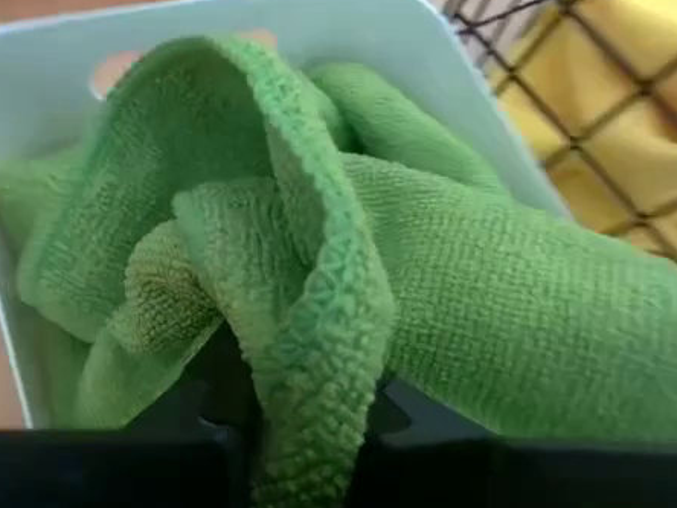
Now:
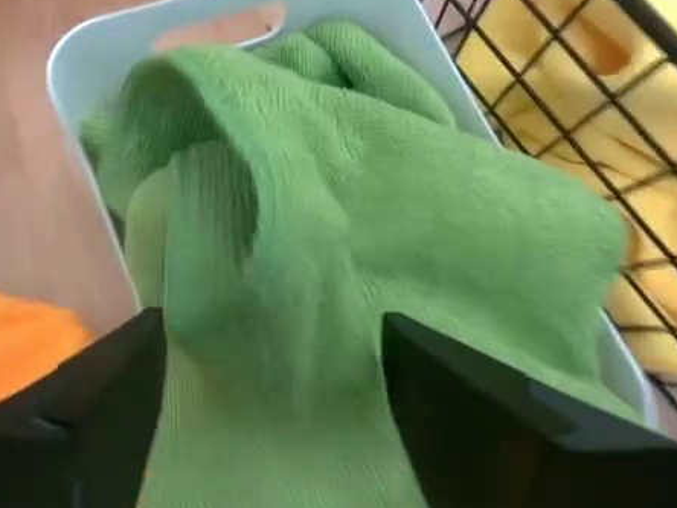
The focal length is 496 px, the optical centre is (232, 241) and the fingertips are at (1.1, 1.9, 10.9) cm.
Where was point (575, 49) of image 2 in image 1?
[676, 108]
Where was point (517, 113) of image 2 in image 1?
[570, 186]
